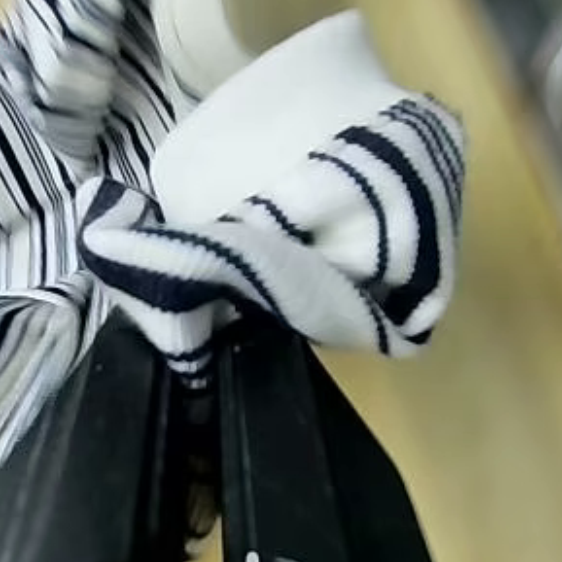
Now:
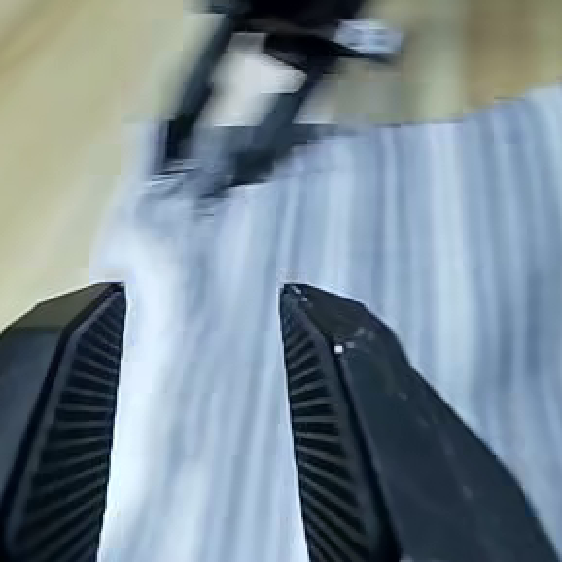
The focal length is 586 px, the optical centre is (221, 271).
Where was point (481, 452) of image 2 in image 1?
on the gripper
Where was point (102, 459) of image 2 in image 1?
on the gripper
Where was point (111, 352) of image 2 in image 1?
on the gripper
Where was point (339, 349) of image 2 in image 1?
on the gripper
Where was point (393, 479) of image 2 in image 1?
on the gripper
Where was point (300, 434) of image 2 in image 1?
on the gripper
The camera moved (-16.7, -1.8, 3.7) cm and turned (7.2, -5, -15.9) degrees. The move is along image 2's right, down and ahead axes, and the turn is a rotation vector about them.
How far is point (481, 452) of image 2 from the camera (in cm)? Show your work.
In image 1: it moves with the camera, so can't triangulate
Depth ≈ 6.2 cm
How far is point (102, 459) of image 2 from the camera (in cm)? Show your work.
In image 1: it moves with the camera, so can't triangulate
Depth ≈ 8.1 cm
